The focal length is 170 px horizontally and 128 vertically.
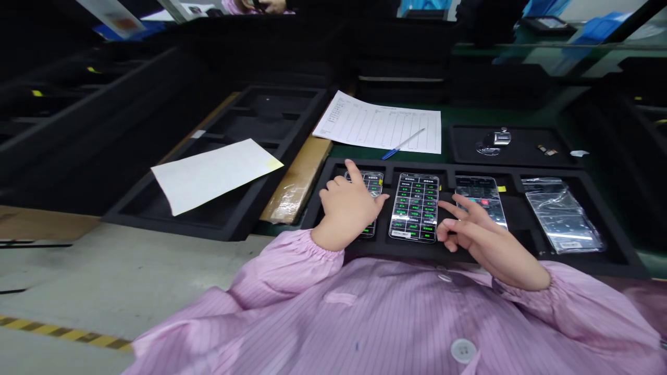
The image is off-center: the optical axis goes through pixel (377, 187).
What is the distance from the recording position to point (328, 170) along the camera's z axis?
1.059 ft

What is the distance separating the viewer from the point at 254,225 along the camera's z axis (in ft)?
0.93

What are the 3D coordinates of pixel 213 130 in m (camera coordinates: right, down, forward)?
(-0.372, -0.172, 0.376)

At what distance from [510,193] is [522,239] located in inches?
4.18

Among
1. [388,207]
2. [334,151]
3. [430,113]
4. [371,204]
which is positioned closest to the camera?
[371,204]

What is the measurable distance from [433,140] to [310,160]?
0.29 metres

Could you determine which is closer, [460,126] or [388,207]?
[388,207]

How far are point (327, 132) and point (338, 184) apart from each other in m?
0.21

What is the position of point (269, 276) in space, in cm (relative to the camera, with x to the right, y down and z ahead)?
(-10.8, 11.8, 16.6)

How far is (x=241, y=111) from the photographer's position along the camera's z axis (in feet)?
1.31

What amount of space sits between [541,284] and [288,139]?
17.94 inches

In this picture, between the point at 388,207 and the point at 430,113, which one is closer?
the point at 388,207

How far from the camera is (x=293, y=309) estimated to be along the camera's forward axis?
161 mm

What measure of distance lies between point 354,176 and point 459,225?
0.17m

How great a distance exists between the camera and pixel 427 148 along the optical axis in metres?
0.38

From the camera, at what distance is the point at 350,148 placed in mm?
385

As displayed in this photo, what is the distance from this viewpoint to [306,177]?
0.33 m

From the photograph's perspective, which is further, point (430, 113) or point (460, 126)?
point (430, 113)

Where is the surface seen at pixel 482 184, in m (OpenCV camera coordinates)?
(0.196, -0.008, 0.308)

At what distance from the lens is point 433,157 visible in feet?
1.22

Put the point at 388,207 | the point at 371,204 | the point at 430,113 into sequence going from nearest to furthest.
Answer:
the point at 371,204 → the point at 388,207 → the point at 430,113

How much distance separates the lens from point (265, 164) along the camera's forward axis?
29.8 centimetres

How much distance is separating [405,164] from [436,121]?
225mm
